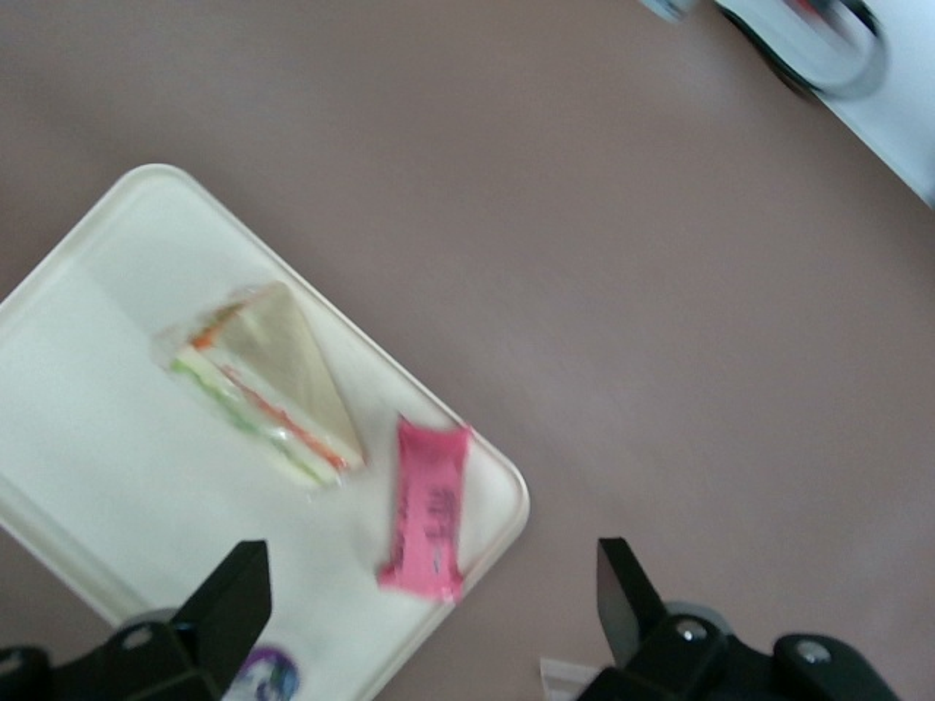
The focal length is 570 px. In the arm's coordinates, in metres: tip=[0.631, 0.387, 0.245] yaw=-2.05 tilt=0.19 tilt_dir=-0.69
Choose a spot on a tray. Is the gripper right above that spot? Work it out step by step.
Tray: pixel (132, 489)
Spot straight below the gripper: (449, 448)
Error right in the image ≈ -0.231 m
Error up in the image ≈ -0.028 m
Image right, in the arm's axes = (cos(yaw), sin(yaw)) = (cos(-2.05), sin(-2.05)) = (-0.461, -0.887)
Image up, in the arm's axes = (-sin(yaw), cos(yaw)) = (0.887, -0.461)
Move = error right × image right + error up × image up = -0.231 × (-0.461, -0.887) + (-0.028) × (0.887, -0.461) = (0.082, 0.218) m
New position = tip + move = (0.631, 0.387) + (0.082, 0.218) = (0.713, 0.605) m
Length of the move = √(0.082² + 0.218²) = 0.233 m
Lined up (within 0.02 m)? 0.233 ≥ 0.02, so no
